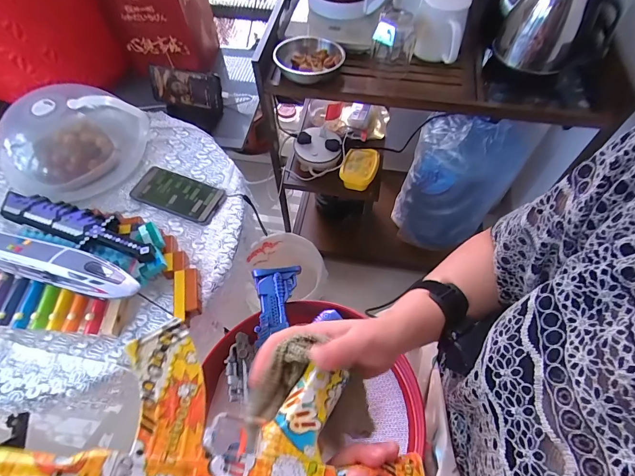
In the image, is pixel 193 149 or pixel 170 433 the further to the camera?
pixel 193 149

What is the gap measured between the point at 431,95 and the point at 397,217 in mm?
520

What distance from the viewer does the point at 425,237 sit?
3.366 feet

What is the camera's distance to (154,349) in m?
0.238

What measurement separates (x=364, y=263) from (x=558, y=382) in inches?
34.56

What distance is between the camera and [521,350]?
257 mm

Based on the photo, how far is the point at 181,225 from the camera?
0.588 meters

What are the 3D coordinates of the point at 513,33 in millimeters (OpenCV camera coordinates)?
(321, -333, 590)

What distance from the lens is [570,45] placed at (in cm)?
55.4

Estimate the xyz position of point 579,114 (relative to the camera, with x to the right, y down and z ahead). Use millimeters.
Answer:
(398, -186, 539)

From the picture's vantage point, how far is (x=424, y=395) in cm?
45.2

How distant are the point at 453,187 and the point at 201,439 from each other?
769mm

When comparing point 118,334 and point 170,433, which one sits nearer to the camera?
point 170,433

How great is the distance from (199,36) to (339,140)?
377mm

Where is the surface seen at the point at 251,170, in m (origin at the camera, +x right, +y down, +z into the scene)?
(-0.234, -0.239, 1.284)

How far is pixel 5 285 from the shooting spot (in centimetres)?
50.8

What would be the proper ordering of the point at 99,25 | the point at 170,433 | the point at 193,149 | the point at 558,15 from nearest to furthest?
1. the point at 170,433
2. the point at 558,15
3. the point at 193,149
4. the point at 99,25

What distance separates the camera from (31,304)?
48.9 centimetres

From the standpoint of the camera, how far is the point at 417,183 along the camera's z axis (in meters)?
0.916

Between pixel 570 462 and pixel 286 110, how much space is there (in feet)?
3.759

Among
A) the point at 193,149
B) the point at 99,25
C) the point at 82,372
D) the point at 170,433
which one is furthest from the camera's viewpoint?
the point at 99,25

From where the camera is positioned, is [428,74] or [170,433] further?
[428,74]

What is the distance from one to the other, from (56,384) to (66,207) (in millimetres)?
261
